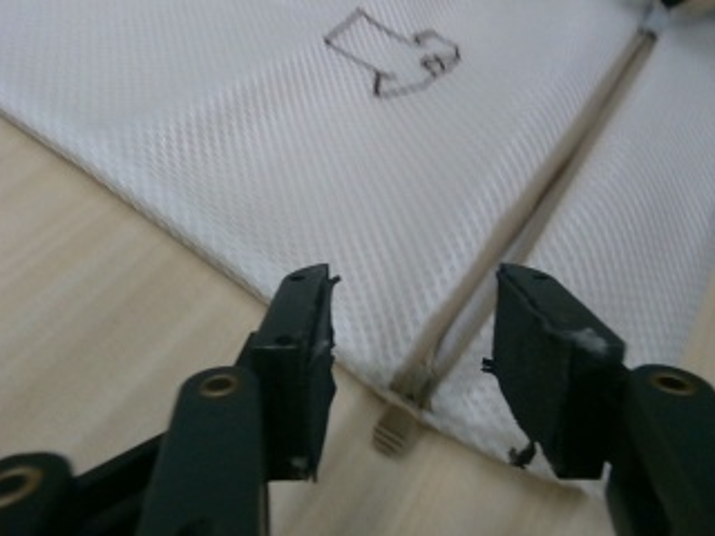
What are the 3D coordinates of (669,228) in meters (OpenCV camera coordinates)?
(0.130, -0.016, 0.197)

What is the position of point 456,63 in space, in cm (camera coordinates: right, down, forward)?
(5.0, -10.3, 24.1)

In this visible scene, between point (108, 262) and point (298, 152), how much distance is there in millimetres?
81

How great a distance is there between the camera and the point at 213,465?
0.055 m

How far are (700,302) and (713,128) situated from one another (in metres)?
0.105

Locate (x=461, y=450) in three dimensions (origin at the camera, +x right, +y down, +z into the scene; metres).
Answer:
(0.031, 0.054, 0.142)

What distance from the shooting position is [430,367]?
0.155 m

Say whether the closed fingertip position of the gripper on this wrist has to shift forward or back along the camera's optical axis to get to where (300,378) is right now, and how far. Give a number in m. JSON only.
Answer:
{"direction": "back", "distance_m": 0.041}

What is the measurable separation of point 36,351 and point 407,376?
0.110 metres

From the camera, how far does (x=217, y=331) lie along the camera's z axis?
0.505 ft

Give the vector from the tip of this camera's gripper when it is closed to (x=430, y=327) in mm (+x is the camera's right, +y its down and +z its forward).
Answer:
(11, 12, 50)

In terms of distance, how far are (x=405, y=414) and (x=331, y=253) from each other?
2.39 inches

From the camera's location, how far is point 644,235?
194mm

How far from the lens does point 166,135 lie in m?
0.193

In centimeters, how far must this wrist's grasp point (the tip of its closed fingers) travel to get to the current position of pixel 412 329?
5.1

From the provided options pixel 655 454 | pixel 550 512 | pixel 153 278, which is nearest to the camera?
pixel 655 454

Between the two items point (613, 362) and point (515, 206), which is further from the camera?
point (515, 206)

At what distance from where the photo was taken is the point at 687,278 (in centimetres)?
18.5

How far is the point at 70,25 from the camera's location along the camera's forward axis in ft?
0.734

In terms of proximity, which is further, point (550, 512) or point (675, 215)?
point (675, 215)

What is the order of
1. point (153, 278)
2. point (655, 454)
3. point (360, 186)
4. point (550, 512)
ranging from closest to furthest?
point (655, 454), point (550, 512), point (153, 278), point (360, 186)

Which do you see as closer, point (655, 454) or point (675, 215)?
point (655, 454)

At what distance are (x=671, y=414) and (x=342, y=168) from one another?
6.08 inches

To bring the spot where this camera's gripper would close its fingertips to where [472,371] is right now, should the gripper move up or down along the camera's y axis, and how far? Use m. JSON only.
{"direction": "down", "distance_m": 0.026}

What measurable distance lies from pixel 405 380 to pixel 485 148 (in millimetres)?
112

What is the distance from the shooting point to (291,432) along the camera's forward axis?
7.3cm

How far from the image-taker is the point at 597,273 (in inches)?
7.15
